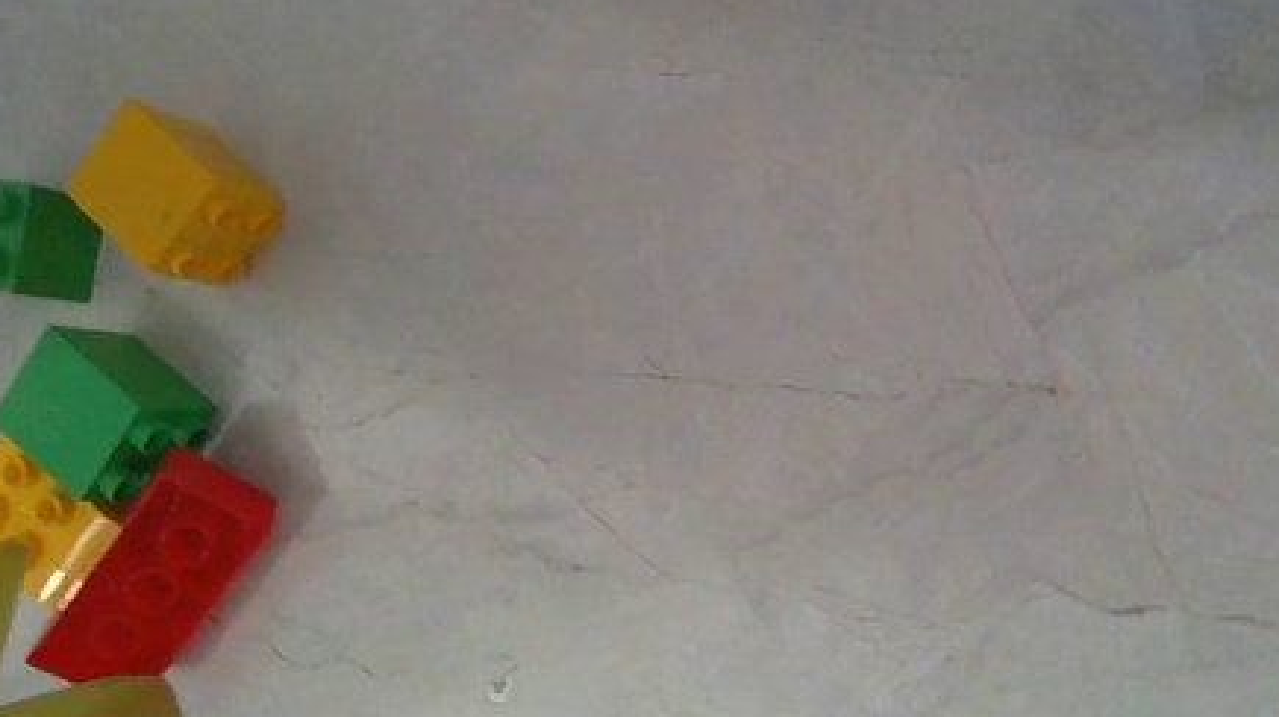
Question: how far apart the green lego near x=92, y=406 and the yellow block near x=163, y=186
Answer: 6.1 cm

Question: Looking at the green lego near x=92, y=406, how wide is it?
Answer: 4.6 cm

